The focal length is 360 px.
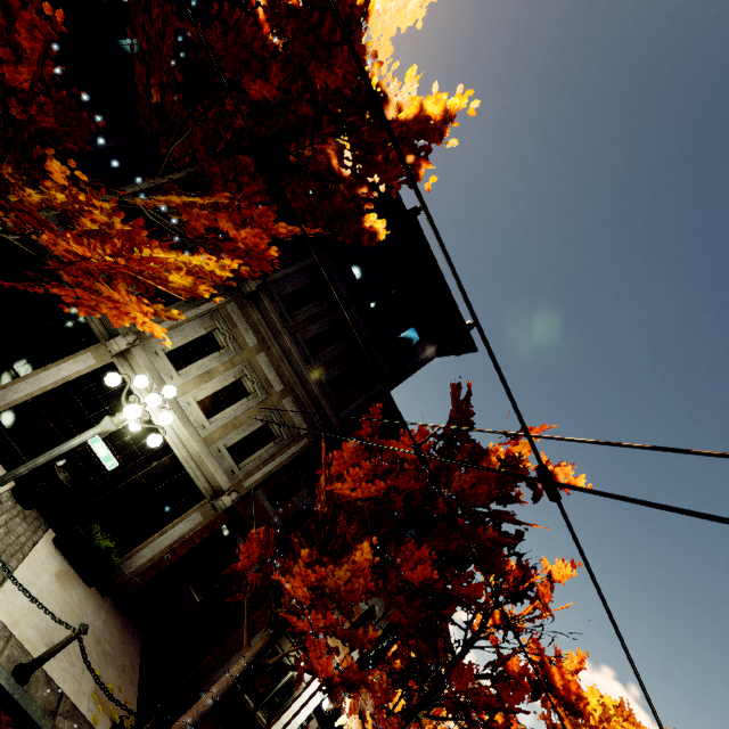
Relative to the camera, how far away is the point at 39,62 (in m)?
5.08

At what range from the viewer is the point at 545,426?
7586 millimetres

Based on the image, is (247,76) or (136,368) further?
(136,368)

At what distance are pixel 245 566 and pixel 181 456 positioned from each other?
346cm

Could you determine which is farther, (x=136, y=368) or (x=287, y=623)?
(x=136, y=368)

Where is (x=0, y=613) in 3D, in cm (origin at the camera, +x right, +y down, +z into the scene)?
(-555, 379, 555)

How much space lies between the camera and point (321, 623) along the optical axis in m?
6.56

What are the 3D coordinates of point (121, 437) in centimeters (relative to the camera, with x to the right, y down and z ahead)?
(-632, 191, 947)

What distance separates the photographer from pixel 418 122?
20.0 ft

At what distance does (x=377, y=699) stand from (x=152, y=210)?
1267 centimetres

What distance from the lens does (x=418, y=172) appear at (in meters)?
6.50

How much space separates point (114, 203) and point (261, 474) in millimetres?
8009

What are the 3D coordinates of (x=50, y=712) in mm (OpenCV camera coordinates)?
(-4540, 5034, 5273)

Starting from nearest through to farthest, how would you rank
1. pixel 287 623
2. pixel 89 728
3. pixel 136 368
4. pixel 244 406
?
pixel 89 728 → pixel 287 623 → pixel 136 368 → pixel 244 406

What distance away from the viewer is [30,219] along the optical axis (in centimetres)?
485

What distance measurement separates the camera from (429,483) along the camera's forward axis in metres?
10.3

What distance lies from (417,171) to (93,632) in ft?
36.8

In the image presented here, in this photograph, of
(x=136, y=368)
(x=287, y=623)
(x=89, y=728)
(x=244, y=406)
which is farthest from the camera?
(x=244, y=406)

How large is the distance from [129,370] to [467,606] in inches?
381

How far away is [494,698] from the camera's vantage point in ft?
29.5

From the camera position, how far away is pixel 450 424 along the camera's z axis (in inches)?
424

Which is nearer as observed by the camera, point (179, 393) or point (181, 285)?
point (181, 285)

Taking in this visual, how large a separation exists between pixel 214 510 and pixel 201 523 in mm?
449
